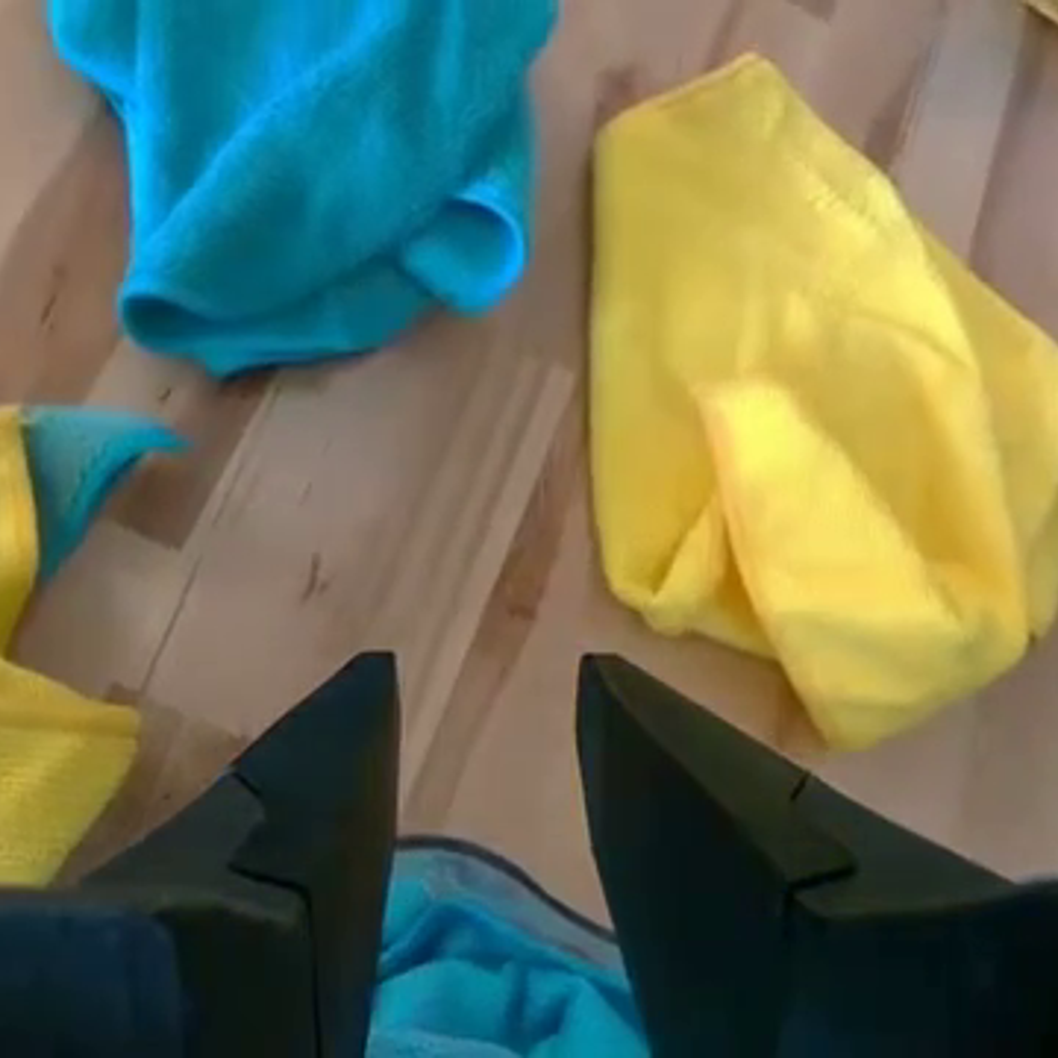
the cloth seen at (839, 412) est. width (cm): 18.7
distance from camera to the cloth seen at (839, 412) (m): 0.317
